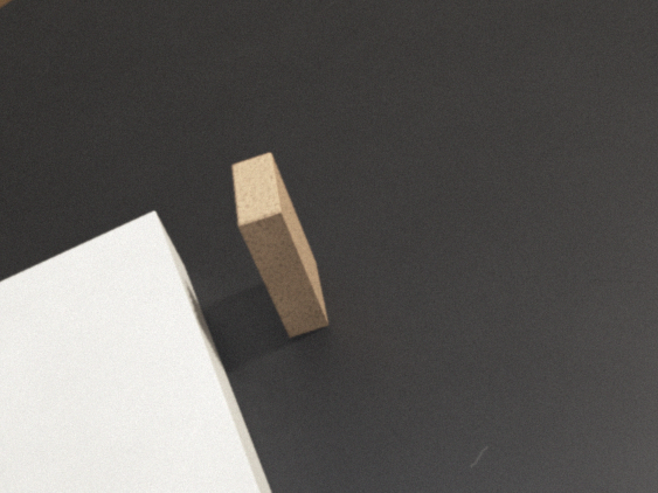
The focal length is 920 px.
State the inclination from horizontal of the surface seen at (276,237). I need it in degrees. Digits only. 90
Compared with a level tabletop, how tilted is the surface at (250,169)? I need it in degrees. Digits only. 0
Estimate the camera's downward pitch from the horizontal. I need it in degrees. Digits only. 39
